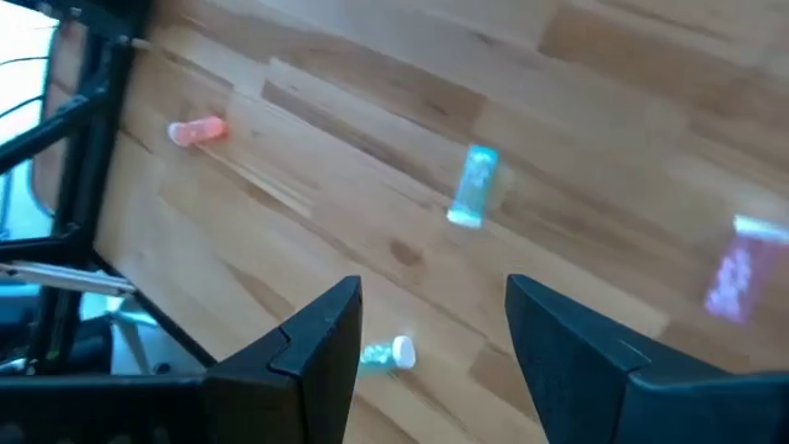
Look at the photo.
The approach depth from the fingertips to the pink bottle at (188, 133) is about 363 mm.
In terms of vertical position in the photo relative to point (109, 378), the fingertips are further up.
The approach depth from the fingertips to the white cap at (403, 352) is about 206 mm.
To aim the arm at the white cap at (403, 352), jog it 11 mm to the left and 183 mm down.
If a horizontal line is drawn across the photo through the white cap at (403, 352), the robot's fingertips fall above it.
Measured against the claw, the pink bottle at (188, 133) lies left.
